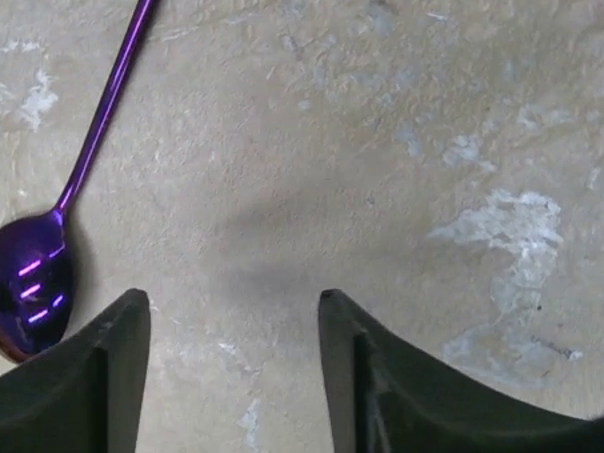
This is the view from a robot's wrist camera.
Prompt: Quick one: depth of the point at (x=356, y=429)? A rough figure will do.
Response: 103 mm

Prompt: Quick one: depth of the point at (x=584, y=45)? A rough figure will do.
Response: 144 mm

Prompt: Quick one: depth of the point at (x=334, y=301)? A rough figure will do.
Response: 136 mm

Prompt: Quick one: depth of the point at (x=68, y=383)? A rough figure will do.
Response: 82 mm

